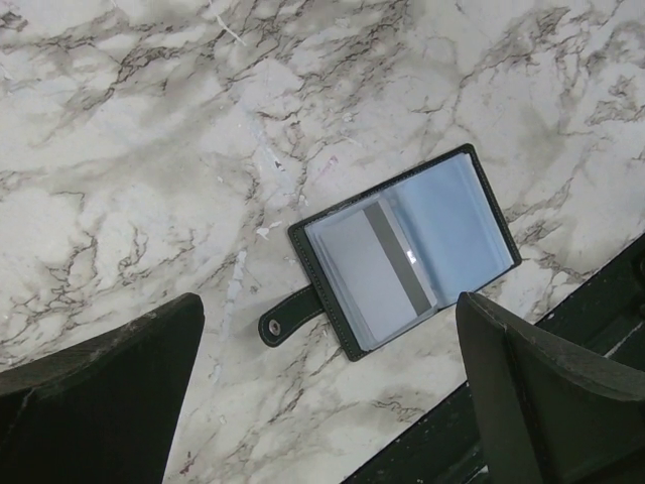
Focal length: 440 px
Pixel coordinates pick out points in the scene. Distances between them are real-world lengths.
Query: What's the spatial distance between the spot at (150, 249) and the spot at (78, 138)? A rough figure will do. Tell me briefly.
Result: Around 77 mm, point to point.
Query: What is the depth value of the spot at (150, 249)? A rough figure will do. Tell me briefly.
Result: That's 276 mm.
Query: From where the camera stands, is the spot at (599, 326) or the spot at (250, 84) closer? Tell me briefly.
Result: The spot at (250, 84) sits closer.
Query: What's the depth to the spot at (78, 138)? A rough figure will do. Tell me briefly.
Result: Close to 269 mm.
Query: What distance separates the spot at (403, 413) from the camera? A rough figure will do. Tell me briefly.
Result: Roughly 312 mm from the viewpoint.
